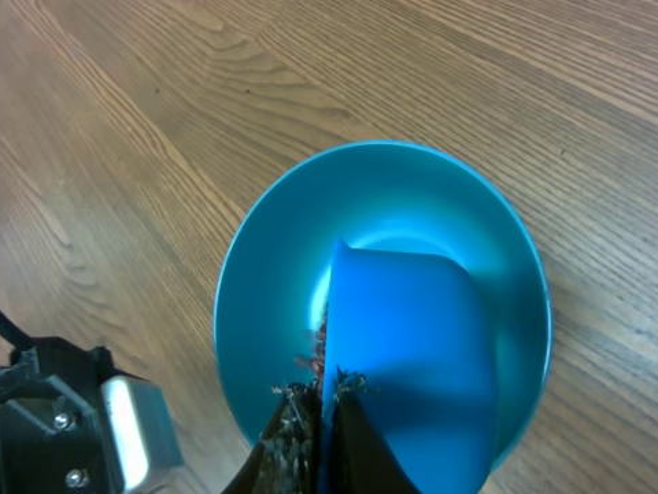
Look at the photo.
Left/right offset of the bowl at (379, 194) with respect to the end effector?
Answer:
Right 1 inch
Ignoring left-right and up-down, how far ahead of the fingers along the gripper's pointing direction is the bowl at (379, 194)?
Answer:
7 inches
